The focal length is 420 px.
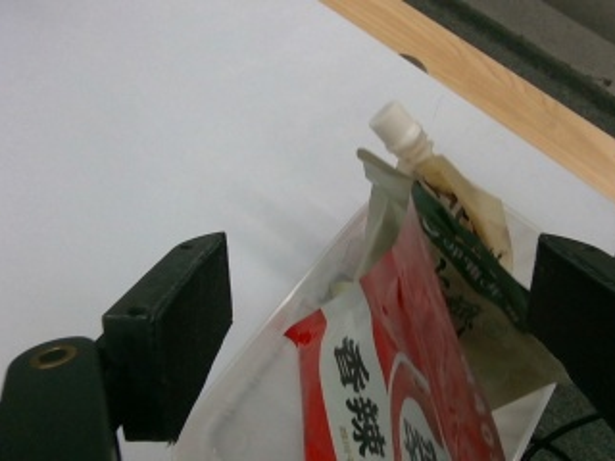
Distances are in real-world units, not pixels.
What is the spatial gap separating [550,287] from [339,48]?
36.9 cm

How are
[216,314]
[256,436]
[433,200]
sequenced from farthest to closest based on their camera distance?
[256,436] → [433,200] → [216,314]

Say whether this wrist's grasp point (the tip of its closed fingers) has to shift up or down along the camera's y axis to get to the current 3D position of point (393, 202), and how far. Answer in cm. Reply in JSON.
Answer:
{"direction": "up", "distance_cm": 2.0}

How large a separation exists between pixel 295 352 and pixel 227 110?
213 mm

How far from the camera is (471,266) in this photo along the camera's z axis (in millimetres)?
179

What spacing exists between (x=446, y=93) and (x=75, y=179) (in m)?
0.330

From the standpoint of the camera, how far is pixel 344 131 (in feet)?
1.208

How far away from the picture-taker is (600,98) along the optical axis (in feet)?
3.940

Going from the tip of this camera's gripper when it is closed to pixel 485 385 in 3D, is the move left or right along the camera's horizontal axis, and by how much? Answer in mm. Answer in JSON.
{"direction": "right", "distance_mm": 77}

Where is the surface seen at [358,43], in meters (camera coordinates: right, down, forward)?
(0.051, -0.185, 0.407)

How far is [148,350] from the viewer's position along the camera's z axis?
67mm

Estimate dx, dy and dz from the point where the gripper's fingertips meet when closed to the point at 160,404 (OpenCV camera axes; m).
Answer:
(-0.042, 0.022, -0.042)

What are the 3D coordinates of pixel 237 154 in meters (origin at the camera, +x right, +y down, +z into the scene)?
(-0.058, -0.063, 0.354)

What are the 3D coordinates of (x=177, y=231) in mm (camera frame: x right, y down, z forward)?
(-98, 1, 326)

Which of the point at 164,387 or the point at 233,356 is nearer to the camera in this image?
the point at 164,387

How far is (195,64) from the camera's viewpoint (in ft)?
1.269

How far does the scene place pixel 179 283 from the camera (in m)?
0.076

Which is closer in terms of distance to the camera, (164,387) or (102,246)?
(164,387)

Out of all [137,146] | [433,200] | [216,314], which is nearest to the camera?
[216,314]

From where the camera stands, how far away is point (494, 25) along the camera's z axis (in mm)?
1284

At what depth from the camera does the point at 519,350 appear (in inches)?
7.44

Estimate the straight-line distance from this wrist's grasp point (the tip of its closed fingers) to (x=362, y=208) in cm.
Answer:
22.6

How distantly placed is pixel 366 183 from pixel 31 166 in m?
0.263

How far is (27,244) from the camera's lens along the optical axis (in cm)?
31.7

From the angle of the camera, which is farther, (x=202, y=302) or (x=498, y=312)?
(x=498, y=312)

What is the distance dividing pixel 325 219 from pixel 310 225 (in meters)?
0.013

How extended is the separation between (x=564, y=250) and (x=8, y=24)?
481 millimetres
